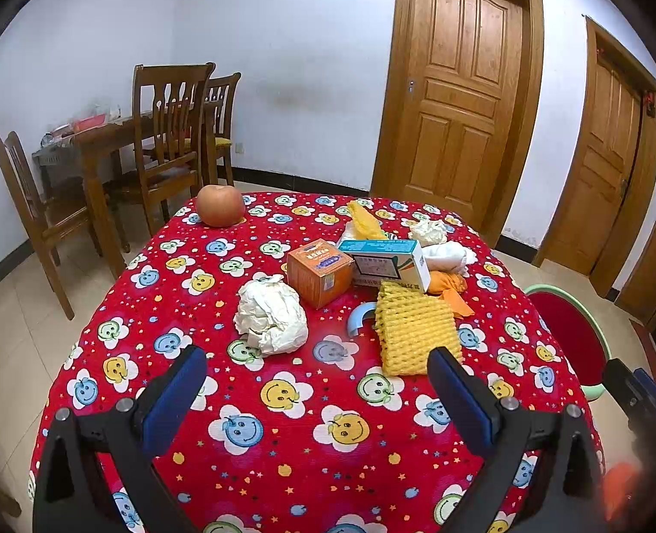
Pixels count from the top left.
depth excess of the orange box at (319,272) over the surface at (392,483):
107 millimetres
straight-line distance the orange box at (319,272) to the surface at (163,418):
183 millimetres
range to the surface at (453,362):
89 millimetres
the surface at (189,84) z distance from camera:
771 millimetres
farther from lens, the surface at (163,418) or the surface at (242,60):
The surface at (242,60)
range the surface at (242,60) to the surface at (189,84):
1107 millimetres
